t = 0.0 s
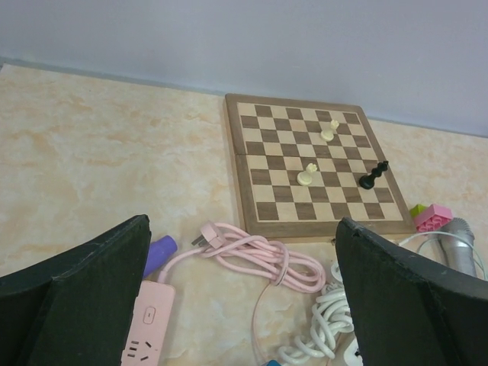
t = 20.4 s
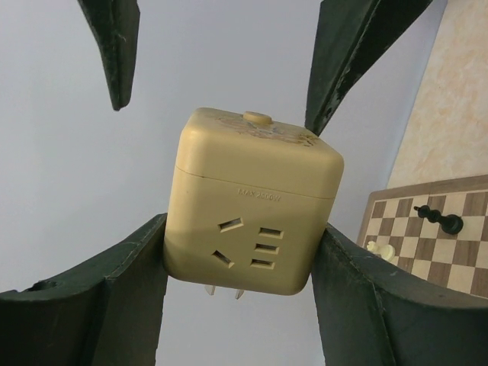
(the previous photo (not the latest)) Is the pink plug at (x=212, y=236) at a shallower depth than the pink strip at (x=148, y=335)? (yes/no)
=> No.
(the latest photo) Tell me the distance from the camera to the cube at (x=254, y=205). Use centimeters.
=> 10.9 centimeters.
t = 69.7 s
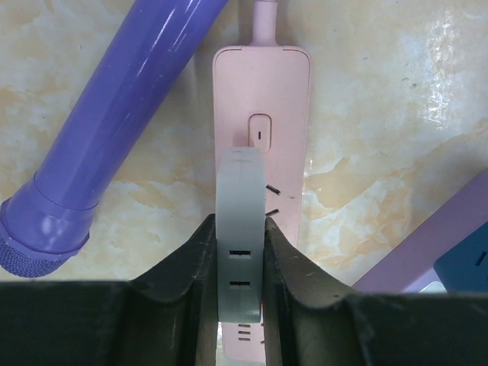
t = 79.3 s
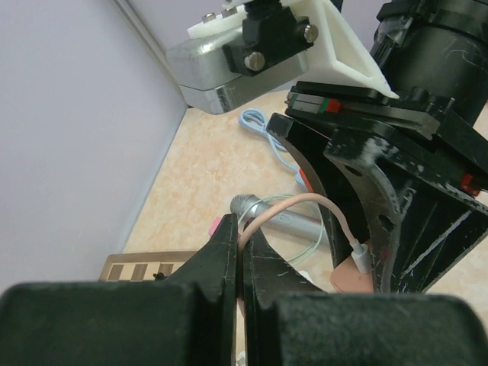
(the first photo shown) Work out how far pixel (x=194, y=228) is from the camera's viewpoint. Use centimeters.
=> 47.0 centimeters.
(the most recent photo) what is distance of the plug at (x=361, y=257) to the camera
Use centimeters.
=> 17.7 centimeters.
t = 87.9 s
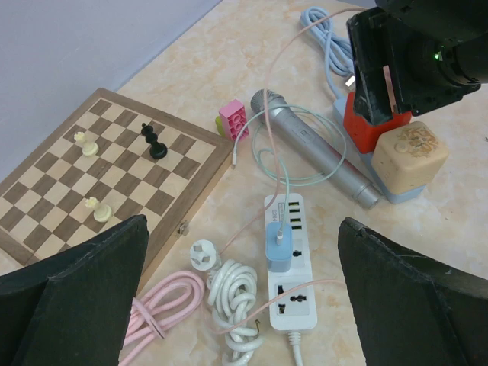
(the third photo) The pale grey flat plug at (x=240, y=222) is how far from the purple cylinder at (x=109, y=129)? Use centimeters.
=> 8.4 centimeters.
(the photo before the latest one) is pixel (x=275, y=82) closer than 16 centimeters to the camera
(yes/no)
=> Yes.
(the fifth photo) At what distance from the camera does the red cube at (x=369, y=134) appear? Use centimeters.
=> 40.7 centimeters.
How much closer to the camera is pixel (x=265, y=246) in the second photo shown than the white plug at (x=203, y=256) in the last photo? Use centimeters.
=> 25.2 centimeters.
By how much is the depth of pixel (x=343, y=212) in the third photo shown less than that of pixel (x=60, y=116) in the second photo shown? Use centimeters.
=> 31.7 centimeters.
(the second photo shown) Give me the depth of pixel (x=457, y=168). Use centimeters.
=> 48.0 centimeters.
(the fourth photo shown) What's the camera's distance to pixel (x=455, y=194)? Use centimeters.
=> 14.0 centimeters.
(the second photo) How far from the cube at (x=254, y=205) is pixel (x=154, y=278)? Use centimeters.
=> 4.4 centimeters.
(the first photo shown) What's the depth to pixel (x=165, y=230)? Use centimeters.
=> 45.7 centimeters.
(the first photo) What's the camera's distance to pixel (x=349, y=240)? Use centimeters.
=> 12.8 centimeters.
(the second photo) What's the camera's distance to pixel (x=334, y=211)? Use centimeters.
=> 61.7 centimeters.
